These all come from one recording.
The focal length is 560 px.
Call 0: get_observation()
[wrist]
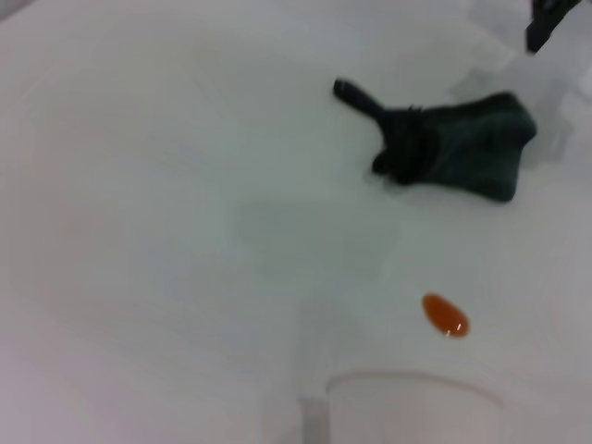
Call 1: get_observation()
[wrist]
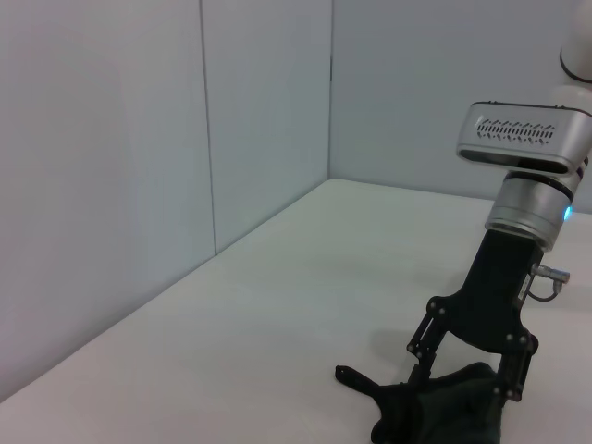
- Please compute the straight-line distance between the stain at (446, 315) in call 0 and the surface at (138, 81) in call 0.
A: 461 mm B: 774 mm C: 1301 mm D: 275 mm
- D
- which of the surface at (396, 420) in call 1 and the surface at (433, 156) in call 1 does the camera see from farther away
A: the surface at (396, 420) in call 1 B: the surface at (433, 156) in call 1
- B
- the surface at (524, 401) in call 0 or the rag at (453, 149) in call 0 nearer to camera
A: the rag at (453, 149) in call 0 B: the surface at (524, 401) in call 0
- B
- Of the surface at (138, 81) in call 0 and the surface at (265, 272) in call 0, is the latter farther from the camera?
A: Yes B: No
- B
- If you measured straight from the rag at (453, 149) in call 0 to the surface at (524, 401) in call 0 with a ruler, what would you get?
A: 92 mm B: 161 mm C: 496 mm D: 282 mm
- B
